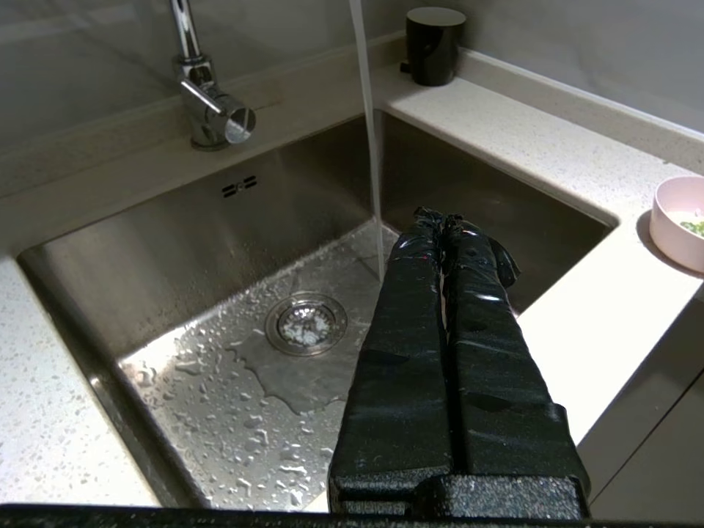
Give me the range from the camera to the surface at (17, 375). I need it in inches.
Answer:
Somewhere near 15.4 in.
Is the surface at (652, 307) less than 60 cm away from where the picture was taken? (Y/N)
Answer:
Y
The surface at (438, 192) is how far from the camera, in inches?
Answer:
28.0 in.
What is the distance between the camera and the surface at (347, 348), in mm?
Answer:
Looks like 657 mm.
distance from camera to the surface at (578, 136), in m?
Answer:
Maybe 0.645 m.
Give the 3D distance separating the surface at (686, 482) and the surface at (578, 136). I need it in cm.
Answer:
Looks like 50.4 cm.
